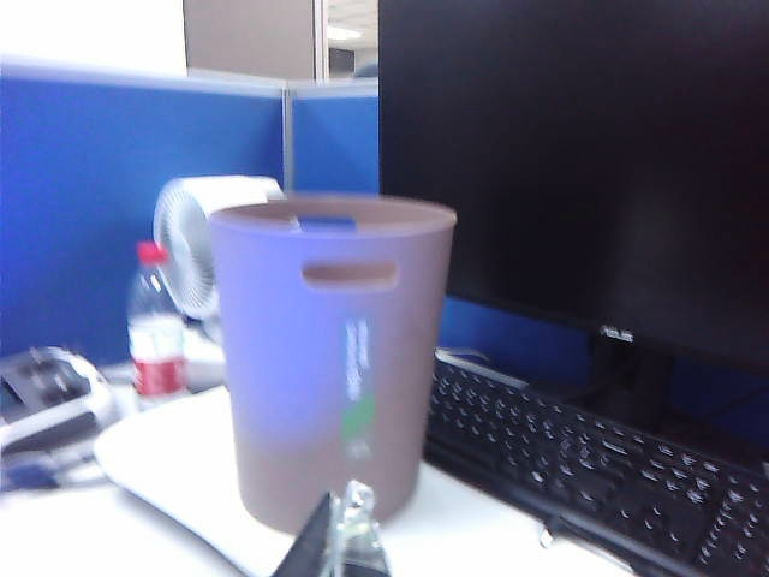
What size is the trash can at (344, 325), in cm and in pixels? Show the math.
Actual span ≈ 26.7 cm
Edges: (330, 196), (361, 481)
Apparent span = √((361 - 330)² + (481 - 196)²) = 287 px
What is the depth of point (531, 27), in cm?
51.7
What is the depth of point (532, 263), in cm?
56.3
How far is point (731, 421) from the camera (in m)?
0.604
